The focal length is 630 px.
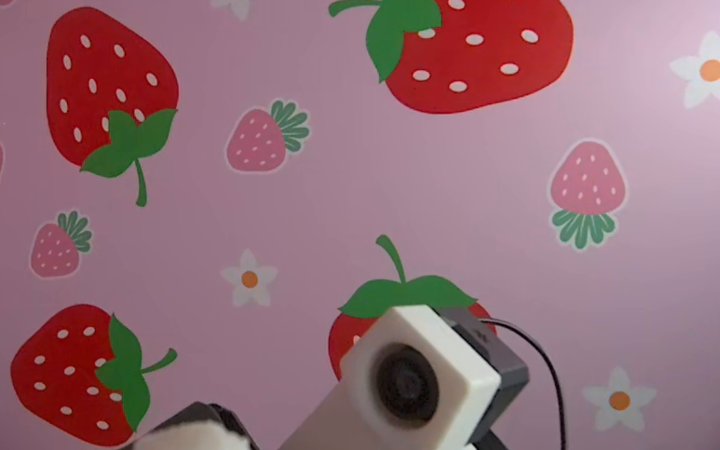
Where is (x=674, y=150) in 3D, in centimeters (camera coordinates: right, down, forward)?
(26.9, -6.5, 64.6)

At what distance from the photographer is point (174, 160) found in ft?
2.154

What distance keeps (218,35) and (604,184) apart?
39.6cm

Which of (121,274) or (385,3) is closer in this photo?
(385,3)

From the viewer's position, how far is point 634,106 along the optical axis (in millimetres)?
641

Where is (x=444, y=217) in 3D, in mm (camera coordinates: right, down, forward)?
(74, -7, 659)

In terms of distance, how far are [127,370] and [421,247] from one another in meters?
0.356

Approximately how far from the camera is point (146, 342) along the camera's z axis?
0.689 metres

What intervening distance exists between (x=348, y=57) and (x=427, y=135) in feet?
0.351

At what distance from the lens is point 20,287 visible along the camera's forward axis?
0.684 m

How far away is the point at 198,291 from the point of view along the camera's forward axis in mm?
677

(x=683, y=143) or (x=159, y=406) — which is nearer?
(x=683, y=143)

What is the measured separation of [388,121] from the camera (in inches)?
25.44

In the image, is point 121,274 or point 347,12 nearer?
point 347,12

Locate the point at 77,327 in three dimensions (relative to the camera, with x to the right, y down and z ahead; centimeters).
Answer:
(-33.5, 11.6, 68.9)

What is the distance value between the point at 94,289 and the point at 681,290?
589 mm

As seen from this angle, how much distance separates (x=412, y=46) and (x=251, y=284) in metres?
0.283

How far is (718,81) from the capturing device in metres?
0.637

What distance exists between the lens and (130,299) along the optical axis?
0.682 m

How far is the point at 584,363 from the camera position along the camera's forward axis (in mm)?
675

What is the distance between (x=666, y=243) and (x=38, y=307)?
65.6cm
